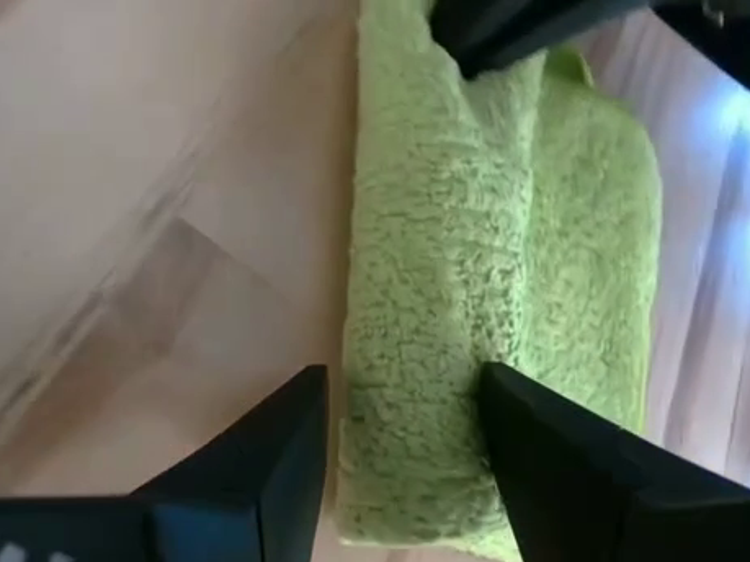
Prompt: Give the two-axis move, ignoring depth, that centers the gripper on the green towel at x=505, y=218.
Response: Roughly 0.9in right and 1.2in up.

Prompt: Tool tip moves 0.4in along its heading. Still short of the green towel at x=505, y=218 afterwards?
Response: yep

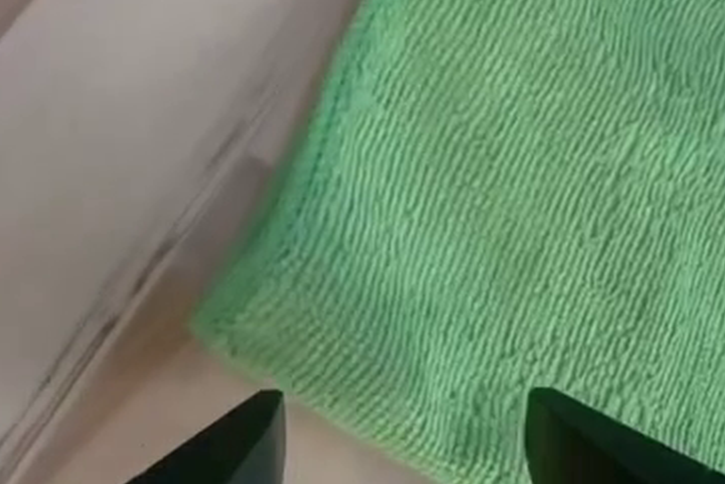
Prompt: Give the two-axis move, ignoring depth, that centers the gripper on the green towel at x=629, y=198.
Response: Roughly 1.9in right and 1.1in up.

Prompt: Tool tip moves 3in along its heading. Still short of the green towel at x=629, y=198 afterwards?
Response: nope

